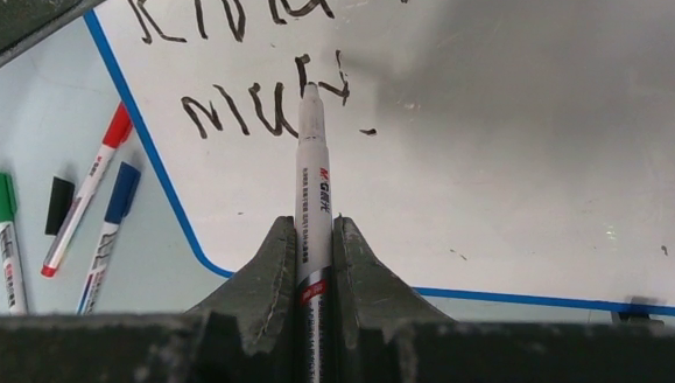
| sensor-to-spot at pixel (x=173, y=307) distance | 321 mm. |
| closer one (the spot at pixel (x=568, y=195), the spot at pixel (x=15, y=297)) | The spot at pixel (x=568, y=195). |
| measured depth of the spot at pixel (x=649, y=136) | 176 mm. |
